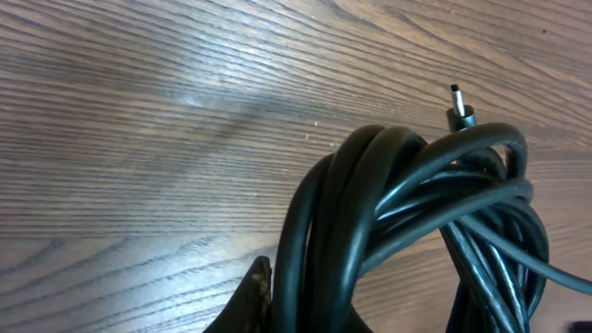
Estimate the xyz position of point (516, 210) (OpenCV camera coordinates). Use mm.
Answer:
(62, 12, 83)

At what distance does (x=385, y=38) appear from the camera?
0.207 m

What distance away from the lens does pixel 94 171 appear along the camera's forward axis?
0.157 metres

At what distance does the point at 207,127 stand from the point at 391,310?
234 millimetres

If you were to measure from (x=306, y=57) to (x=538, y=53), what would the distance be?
0.237 meters

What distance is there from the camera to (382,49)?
0.684ft

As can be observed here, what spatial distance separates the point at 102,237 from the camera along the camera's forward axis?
0.166m

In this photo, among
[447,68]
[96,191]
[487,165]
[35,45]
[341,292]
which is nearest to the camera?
[341,292]

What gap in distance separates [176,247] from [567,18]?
390 millimetres

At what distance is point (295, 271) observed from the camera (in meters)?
0.060

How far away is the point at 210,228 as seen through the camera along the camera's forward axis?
0.190m

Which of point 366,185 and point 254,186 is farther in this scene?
point 254,186

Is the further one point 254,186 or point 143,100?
point 254,186

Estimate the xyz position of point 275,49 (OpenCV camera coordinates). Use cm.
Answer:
(-1.3, -7.0, 17.9)

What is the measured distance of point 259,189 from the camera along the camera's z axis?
0.646 feet

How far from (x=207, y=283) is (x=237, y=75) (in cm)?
13.5

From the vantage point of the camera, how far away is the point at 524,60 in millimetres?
269

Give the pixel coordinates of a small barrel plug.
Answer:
(460, 109)
